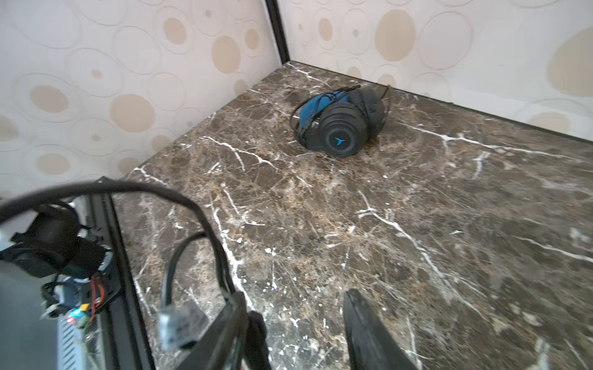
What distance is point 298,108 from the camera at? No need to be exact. 53 centimetres
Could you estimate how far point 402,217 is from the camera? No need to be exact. 34 centimetres
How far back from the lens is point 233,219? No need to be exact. 42 centimetres
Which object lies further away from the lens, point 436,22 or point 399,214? point 436,22
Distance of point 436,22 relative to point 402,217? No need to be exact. 39 centimetres
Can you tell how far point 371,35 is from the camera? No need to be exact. 55 centimetres
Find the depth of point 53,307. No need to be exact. 37 centimetres
